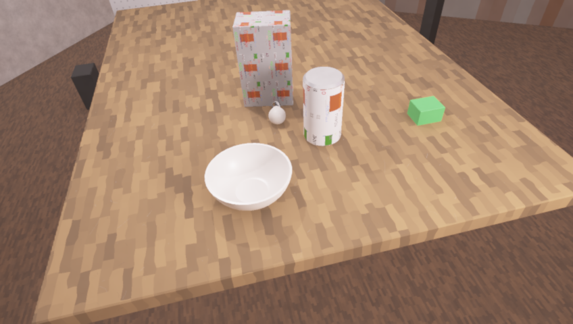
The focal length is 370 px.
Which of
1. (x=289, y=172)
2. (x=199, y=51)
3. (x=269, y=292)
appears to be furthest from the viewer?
(x=269, y=292)

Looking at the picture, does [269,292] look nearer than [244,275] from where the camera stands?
No

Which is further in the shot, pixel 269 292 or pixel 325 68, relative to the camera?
pixel 269 292

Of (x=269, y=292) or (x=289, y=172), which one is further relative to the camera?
(x=269, y=292)

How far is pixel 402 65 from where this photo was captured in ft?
2.738

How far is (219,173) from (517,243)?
4.889ft

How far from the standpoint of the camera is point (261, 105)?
2.416 feet

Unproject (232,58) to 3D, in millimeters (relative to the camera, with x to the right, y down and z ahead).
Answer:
(-132, -254, 895)

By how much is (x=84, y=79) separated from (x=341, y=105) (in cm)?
220.9

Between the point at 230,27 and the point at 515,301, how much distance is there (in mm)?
1392

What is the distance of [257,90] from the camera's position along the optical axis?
0.712m

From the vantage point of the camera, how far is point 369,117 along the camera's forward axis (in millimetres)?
696

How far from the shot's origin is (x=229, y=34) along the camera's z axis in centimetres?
99.7

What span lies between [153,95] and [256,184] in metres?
0.366

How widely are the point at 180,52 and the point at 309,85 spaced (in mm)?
503

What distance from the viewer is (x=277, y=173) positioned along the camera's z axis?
572mm

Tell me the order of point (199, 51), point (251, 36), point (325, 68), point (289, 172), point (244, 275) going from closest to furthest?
point (244, 275), point (289, 172), point (325, 68), point (251, 36), point (199, 51)

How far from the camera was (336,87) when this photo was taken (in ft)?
1.837

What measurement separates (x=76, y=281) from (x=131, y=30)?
2.654ft

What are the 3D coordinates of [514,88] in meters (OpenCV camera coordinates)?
(1.494, -0.485, 2.395)

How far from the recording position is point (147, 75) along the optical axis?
850 mm

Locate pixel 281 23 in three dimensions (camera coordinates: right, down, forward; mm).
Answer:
(-9, -237, 626)

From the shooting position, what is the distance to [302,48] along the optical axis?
3.005 ft
